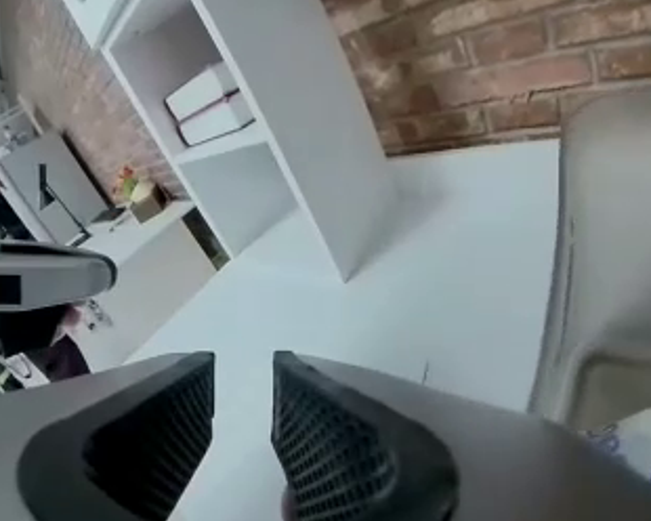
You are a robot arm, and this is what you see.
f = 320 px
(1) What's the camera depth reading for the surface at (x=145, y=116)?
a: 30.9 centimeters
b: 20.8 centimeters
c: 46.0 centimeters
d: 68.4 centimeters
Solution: c
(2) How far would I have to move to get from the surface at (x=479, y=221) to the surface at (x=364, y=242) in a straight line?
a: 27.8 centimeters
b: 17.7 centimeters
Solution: b
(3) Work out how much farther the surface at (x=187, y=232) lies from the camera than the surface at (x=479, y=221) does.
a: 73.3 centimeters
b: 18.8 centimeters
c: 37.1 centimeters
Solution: a
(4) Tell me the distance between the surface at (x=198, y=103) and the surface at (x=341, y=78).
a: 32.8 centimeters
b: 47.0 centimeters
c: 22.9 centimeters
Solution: c
